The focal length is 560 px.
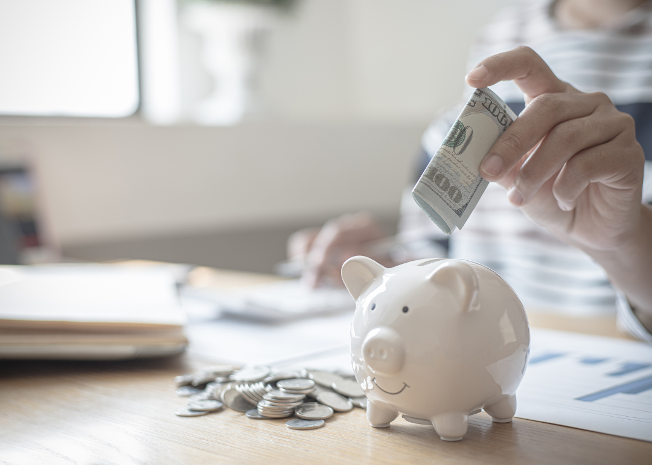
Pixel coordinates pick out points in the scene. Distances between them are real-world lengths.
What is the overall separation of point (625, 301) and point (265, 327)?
53cm

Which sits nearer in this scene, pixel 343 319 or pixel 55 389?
pixel 55 389

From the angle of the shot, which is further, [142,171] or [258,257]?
[258,257]

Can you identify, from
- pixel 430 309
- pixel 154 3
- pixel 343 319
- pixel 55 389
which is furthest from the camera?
pixel 154 3

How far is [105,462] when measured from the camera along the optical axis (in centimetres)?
42

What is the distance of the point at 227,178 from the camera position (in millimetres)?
1980

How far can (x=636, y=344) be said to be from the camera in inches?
30.3

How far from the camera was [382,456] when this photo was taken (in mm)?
425

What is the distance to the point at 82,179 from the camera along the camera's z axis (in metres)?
1.68

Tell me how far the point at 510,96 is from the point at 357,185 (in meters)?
1.05

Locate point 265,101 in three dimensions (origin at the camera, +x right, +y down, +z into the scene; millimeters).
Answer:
(-226, -487, 2105)

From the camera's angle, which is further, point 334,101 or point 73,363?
point 334,101

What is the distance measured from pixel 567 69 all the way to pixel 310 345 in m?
0.97

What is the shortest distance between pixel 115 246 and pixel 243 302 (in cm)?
94

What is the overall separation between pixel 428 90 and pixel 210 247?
1.35 metres

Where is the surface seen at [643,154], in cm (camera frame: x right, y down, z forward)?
(34, -8, 61)

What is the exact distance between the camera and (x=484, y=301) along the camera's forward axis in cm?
45

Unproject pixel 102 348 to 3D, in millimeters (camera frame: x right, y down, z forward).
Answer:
(-267, 139, 677)

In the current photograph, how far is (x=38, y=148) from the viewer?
1.61 meters

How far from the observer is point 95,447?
455 mm

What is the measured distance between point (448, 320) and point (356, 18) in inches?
88.3

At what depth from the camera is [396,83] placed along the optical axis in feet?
8.57

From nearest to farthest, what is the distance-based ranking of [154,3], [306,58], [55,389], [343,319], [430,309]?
1. [430,309]
2. [55,389]
3. [343,319]
4. [154,3]
5. [306,58]
